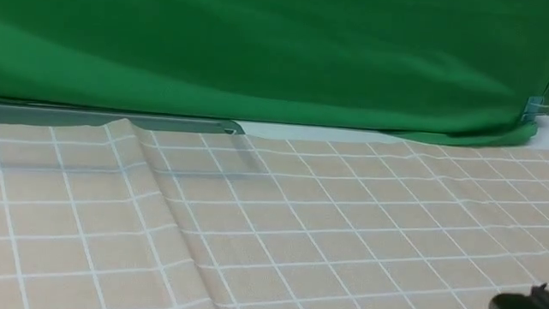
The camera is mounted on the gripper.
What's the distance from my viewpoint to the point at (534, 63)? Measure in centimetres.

It's 84.6 cm away.

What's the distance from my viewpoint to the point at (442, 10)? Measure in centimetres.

It's 76.8 cm away.

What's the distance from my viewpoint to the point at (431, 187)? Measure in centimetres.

It's 74.5 cm away.

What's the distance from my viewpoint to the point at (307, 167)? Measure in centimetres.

It's 71.0 cm away.

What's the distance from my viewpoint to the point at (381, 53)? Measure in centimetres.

It's 77.2 cm away.

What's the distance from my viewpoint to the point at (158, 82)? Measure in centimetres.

It's 70.4 cm away.

